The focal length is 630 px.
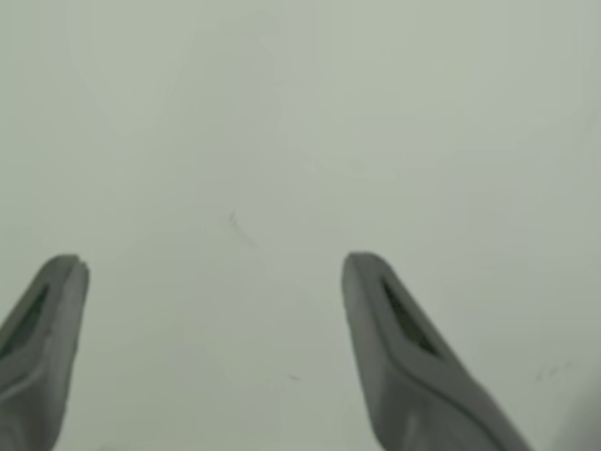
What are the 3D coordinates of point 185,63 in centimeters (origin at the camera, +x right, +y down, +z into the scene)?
(-9.8, -13.8, 52.8)

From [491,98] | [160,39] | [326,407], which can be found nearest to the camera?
[160,39]

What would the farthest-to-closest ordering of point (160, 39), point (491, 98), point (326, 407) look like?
1. point (326, 407)
2. point (491, 98)
3. point (160, 39)

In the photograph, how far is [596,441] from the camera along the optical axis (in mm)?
803

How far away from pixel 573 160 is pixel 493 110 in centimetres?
10.1

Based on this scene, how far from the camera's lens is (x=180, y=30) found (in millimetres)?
517

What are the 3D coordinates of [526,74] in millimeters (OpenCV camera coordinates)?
(198, -135, 597)

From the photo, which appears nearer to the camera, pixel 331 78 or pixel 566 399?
pixel 331 78

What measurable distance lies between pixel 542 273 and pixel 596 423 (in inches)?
9.09

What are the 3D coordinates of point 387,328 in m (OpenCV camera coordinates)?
(0.012, 0.015, 0.092)

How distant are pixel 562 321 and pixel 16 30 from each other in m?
0.616

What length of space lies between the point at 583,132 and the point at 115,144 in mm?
433

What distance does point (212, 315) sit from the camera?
0.631 metres

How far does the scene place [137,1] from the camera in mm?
501

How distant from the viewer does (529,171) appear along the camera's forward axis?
63.6 centimetres

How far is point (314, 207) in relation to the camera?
0.606 meters

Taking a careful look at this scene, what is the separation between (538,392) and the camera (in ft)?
2.468

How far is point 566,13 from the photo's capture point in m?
0.581

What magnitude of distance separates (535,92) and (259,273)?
0.989 feet

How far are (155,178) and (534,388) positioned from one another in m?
0.486

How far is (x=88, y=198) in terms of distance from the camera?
1.823 ft

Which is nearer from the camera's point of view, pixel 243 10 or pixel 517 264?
pixel 243 10

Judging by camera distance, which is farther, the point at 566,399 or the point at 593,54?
the point at 566,399
